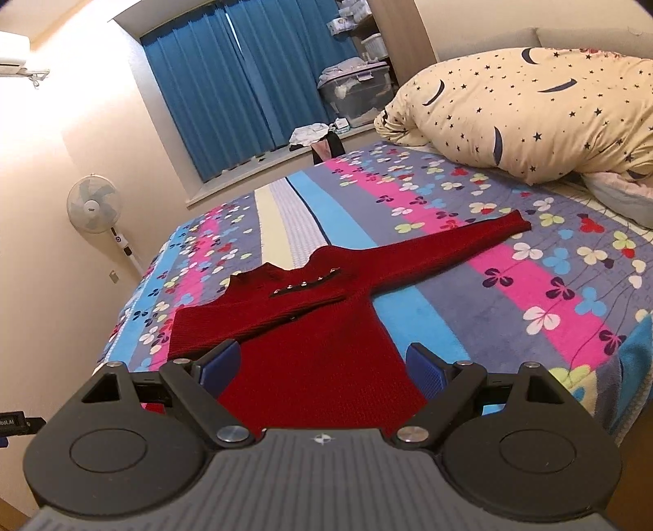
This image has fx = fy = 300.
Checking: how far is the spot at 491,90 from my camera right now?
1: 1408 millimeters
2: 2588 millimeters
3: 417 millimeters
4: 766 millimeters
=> 4
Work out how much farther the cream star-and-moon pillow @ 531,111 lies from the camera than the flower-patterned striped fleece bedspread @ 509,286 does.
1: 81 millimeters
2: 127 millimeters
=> 2
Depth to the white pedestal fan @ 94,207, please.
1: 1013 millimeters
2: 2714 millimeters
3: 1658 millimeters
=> 3
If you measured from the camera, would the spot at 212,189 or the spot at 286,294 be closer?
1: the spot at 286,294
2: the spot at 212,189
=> 1
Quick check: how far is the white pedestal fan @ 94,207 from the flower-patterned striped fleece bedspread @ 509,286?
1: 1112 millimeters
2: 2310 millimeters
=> 2
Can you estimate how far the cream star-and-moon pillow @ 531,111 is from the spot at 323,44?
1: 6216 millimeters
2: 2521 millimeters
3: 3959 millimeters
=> 2
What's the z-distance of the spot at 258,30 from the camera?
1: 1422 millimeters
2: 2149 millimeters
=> 2
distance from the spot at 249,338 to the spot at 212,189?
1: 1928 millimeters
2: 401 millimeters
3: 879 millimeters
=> 1
